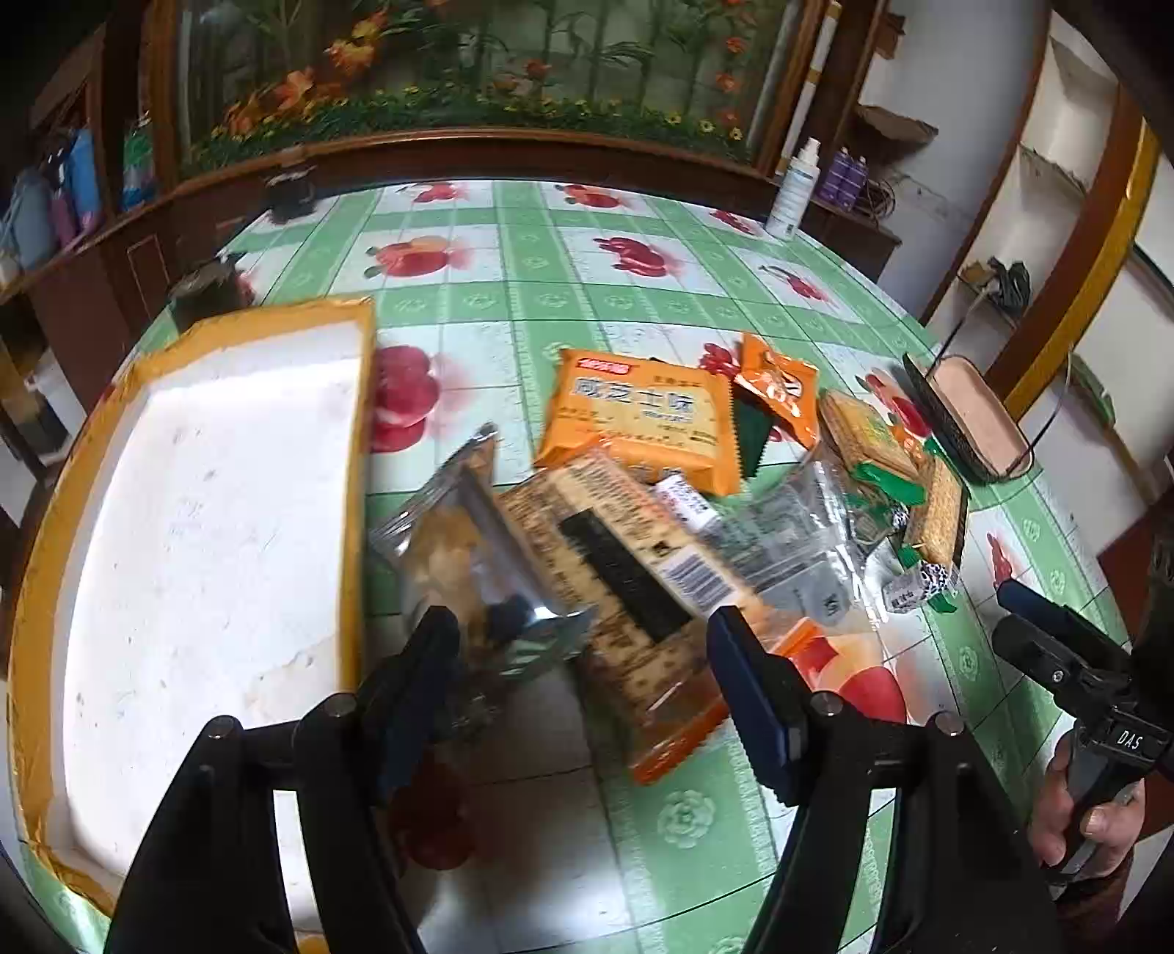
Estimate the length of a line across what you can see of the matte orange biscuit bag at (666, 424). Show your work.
Physical size ≈ 9.5 cm
Opposite edges: (547, 406), (735, 435)
Size in the image = √((735 - 547)² + (435 - 406)²) = 190 px
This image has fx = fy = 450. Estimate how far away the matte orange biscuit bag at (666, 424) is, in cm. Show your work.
Distance from the camera = focal length · physical size / size in the image = 450 · 9.5 / 190 = 22.5 cm
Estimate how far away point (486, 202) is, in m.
0.438
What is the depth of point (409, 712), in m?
0.077
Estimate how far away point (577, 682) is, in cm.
15.8
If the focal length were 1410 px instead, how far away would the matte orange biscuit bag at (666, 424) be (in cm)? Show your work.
Distance from the camera = focal length · physical size / size in the image = 1410 · 9.5 / 190 = 70.5 cm
